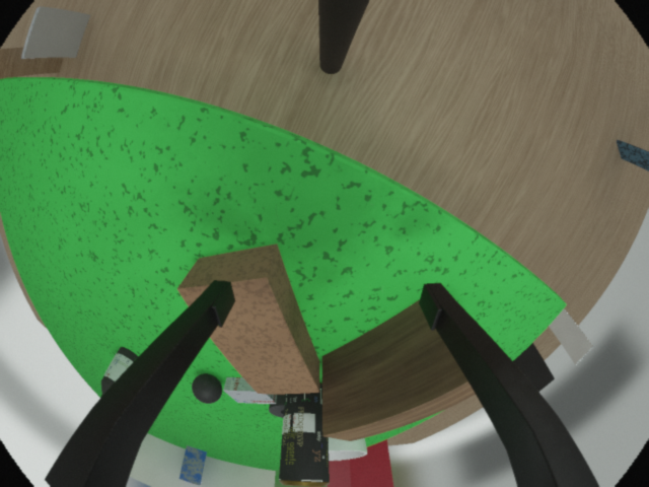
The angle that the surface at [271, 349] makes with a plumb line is 90 degrees.
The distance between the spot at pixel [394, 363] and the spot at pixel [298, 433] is 13.6 cm.
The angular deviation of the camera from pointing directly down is 30 degrees.
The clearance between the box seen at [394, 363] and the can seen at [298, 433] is 4.1 cm.
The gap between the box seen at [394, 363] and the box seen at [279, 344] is 0.4 cm.
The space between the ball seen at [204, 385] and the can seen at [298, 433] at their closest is 8.5 cm.
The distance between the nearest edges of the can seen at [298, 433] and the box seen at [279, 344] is 3.6 cm.
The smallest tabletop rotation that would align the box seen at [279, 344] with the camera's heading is 9 degrees.
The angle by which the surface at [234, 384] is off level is 90 degrees.
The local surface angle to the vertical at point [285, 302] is 0 degrees.
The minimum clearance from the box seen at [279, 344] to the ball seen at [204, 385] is 7.7 cm.
